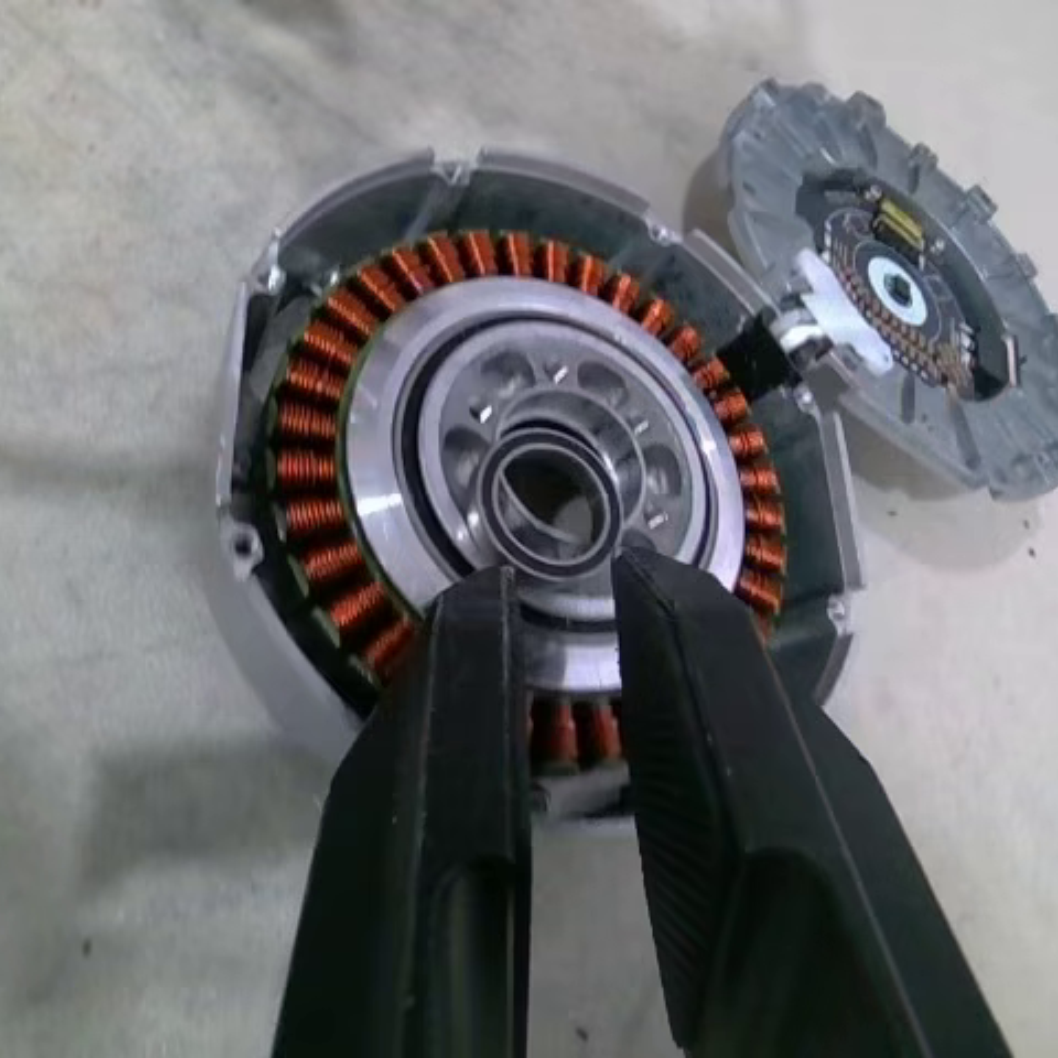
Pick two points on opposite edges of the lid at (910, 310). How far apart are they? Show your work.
Physical size ≈ 9.3 cm
Edge pixels: (765, 84), (1029, 494)
Size in pixels = √((1029 - 765)² + (494 - 84)²) = 488 px
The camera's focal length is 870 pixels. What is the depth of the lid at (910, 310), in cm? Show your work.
Distance = focal length · physical size / size in pixels = 870 · 9.3 / 488 = 16.6 cm
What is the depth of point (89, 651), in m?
0.111
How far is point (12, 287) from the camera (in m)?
0.121
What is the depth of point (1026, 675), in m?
0.178
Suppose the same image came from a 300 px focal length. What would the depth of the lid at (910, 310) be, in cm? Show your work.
Distance = focal length · physical size / size in pixels = 300 · 9.3 / 488 = 5.7 cm
